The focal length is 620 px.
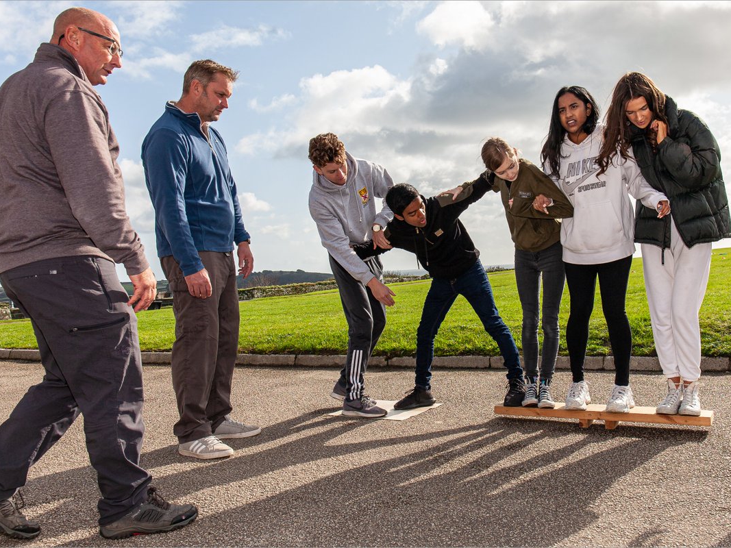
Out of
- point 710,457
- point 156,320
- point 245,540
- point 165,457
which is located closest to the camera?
point 245,540

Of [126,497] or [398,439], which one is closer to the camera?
[126,497]

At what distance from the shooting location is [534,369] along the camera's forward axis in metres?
4.92

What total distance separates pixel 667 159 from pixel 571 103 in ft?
2.59

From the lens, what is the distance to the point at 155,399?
6.68m

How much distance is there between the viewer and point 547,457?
155 inches

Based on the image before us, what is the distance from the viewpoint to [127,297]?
3.02 metres

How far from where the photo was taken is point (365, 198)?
5547mm

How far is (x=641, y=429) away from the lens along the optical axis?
440 centimetres

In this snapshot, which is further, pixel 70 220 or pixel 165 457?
pixel 165 457

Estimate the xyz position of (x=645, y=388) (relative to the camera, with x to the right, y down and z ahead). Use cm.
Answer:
(249, 102, 555)

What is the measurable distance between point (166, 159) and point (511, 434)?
10.2ft

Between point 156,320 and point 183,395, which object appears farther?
point 156,320

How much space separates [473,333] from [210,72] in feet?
17.1

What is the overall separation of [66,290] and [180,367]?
1681mm

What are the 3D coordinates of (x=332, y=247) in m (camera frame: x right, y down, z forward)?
(-0.28, -0.23, 5.32)

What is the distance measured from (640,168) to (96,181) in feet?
11.4

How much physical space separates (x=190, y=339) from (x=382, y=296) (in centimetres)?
156

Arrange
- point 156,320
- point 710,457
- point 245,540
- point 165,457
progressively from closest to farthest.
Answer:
point 245,540 < point 710,457 < point 165,457 < point 156,320

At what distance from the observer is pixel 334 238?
211 inches

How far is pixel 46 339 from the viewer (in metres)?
2.94

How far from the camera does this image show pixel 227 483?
374 cm

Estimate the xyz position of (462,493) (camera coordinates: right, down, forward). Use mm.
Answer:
(530, 1196, 3391)
